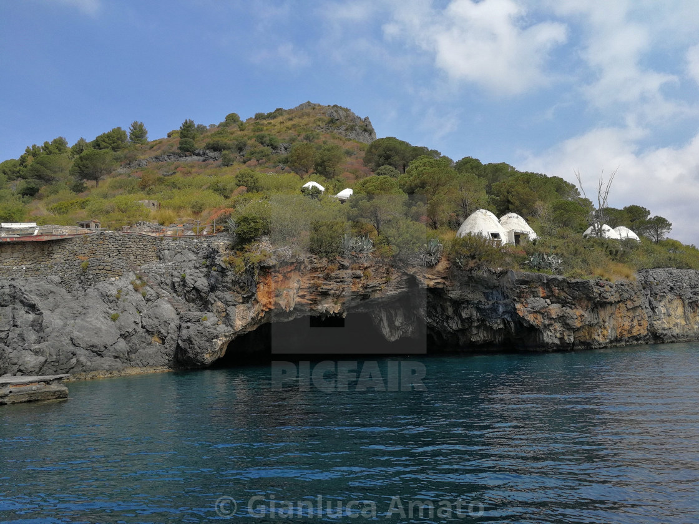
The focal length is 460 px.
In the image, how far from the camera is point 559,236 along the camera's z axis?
44.5 meters

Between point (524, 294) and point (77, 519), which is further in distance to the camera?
point (524, 294)

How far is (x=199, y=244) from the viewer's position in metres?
33.1

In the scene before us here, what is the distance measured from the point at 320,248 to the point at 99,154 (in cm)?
5160

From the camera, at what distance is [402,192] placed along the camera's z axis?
43.0m

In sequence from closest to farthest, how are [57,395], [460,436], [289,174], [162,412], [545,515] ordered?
[545,515]
[460,436]
[162,412]
[57,395]
[289,174]

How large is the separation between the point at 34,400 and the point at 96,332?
287 inches

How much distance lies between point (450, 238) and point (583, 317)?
12.0m

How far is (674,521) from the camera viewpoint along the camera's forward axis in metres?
7.54

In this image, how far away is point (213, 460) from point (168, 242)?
2481 cm

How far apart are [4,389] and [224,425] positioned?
12899mm

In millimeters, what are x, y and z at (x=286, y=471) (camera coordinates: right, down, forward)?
(-1425, 4711, 10414)

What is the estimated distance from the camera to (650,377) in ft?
71.2

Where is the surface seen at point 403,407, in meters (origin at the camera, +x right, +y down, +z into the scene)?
(1.97, 5.32, 16.89)

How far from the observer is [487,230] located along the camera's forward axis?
137 ft

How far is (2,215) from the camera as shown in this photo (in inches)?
1816

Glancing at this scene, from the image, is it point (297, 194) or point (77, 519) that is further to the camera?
point (297, 194)

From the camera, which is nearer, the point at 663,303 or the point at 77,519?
the point at 77,519

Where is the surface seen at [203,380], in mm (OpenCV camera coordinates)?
(-7846, 6401, 24922)

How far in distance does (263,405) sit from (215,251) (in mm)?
16371

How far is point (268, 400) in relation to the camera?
18.9 metres

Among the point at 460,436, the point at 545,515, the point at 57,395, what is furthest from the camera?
the point at 57,395

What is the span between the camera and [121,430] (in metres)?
14.5
